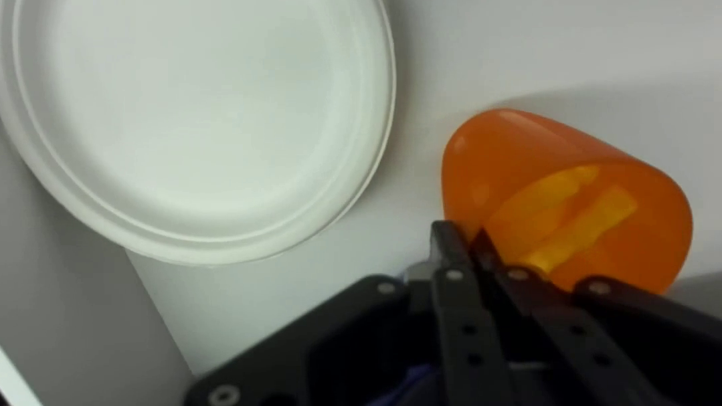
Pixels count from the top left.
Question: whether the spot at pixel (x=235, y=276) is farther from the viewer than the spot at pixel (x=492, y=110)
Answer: Yes

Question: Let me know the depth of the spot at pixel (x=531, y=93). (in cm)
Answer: Around 23.8 cm.

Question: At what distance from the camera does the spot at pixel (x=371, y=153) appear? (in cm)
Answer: I'd say 22.2 cm.

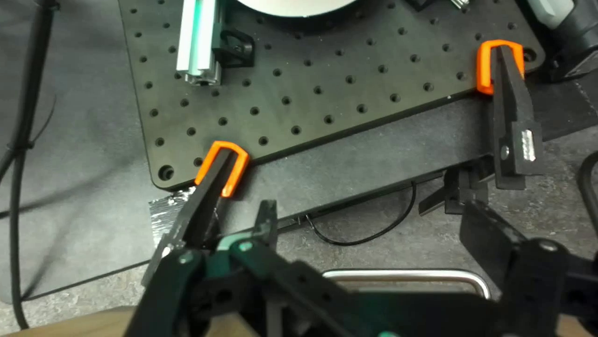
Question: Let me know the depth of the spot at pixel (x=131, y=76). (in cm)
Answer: Around 28.0 cm.

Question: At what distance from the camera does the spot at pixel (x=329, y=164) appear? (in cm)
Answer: I'd say 25.6 cm.

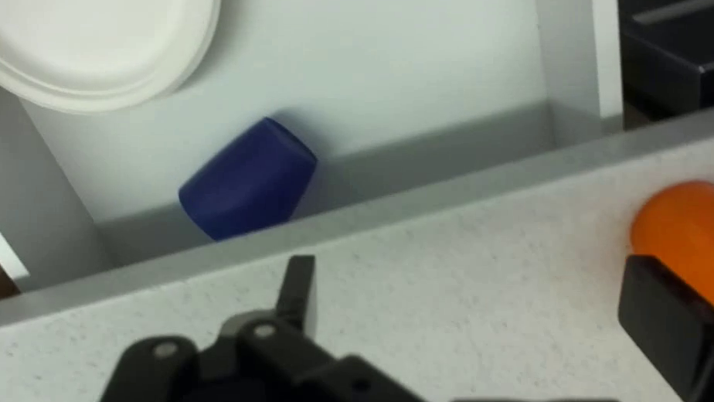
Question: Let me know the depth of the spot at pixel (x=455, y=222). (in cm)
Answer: Around 28.2 cm.

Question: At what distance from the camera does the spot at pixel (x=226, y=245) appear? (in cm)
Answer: I'd say 30.8 cm.

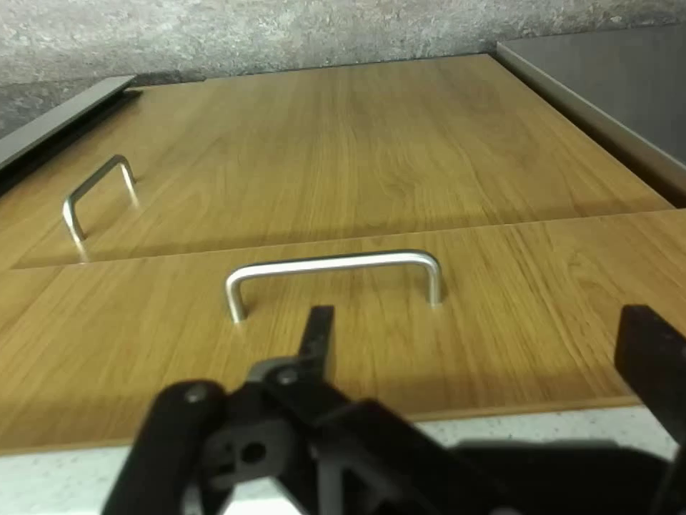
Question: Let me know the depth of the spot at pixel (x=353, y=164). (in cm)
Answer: Around 47.2 cm.

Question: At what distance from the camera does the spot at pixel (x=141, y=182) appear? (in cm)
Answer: I'd say 48.2 cm.

